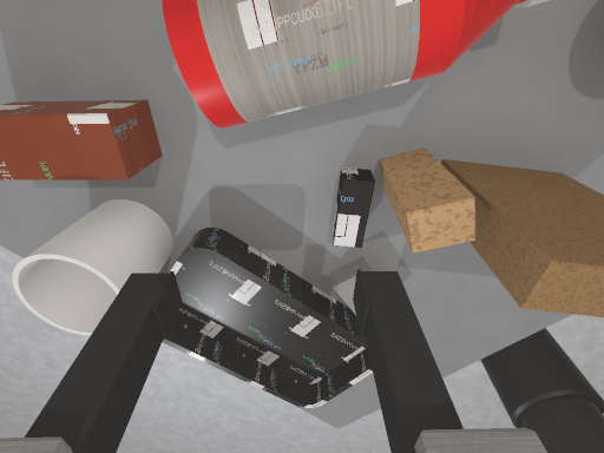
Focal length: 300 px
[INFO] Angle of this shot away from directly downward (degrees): 31 degrees
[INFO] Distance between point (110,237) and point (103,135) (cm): 7 cm
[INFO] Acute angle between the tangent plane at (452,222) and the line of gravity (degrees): 90 degrees
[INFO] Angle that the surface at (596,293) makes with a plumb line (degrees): 90 degrees
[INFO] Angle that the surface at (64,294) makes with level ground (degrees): 89 degrees
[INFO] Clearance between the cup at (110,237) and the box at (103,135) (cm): 3 cm
